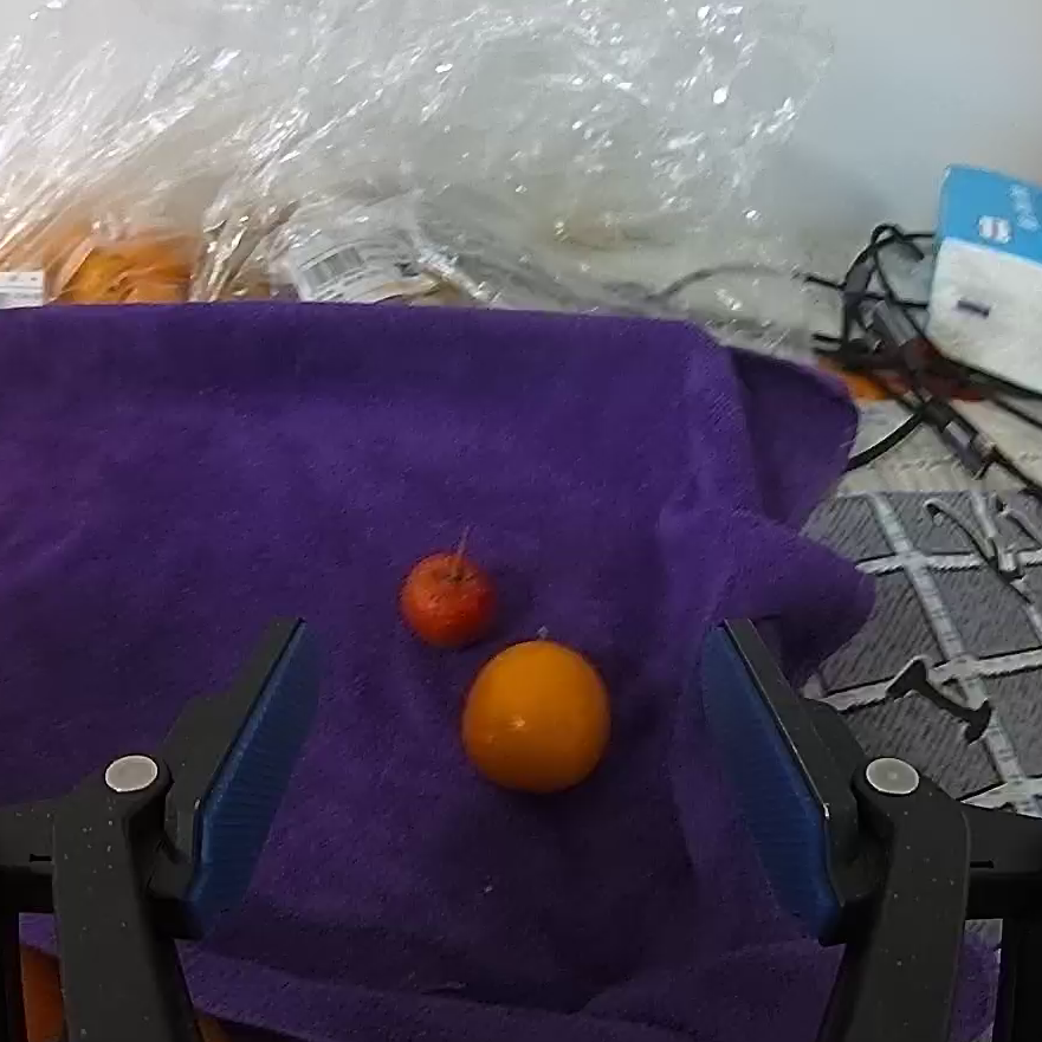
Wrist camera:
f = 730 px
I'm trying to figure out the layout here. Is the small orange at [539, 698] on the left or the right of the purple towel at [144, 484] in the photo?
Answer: right
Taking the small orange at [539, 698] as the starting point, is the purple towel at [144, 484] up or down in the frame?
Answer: up
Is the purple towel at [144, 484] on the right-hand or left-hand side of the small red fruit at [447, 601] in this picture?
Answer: left
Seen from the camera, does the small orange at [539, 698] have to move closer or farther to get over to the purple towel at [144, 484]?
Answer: farther
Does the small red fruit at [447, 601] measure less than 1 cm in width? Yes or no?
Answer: no
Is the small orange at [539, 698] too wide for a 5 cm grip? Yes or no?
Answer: no
